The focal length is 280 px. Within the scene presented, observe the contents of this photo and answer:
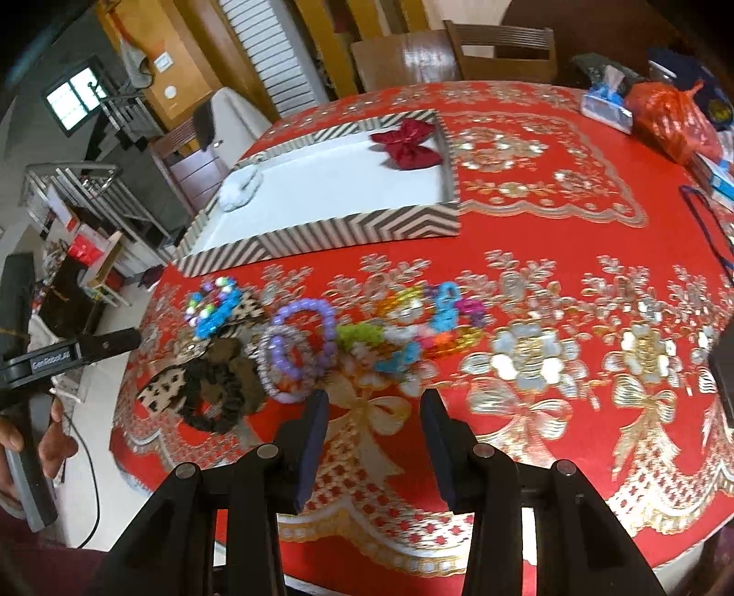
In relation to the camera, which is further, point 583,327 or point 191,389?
point 191,389

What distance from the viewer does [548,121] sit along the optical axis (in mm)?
291

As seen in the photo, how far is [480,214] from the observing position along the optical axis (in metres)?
0.23

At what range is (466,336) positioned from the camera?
0.18m

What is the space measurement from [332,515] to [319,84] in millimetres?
1389

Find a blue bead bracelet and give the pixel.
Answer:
(215,312)

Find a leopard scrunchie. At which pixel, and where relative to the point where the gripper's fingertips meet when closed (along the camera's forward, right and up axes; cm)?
(215, 390), offset (5.3, -11.5, -1.1)

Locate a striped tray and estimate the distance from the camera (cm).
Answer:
(358, 226), 22.0 cm

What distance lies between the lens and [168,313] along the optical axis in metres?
0.29

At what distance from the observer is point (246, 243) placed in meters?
0.24

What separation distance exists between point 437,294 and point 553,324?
0.09 meters

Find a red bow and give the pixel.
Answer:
[406, 144]

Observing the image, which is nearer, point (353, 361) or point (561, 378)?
point (561, 378)

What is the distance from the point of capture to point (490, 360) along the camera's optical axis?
167 mm

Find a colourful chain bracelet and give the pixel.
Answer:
[426,325]

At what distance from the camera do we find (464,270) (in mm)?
204

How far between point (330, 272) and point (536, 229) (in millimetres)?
185

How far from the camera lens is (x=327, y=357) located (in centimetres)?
19.5

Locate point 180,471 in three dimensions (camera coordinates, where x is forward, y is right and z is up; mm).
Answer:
(62, -57, -44)

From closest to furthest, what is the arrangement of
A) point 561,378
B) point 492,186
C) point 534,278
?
point 561,378, point 534,278, point 492,186

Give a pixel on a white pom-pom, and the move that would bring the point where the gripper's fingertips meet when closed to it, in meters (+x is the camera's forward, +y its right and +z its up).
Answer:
(239,193), offset (0.199, -0.180, 0.218)

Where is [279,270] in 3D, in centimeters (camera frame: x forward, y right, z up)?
(26.0, -8.7, 5.3)

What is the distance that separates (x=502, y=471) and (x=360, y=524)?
0.384 feet
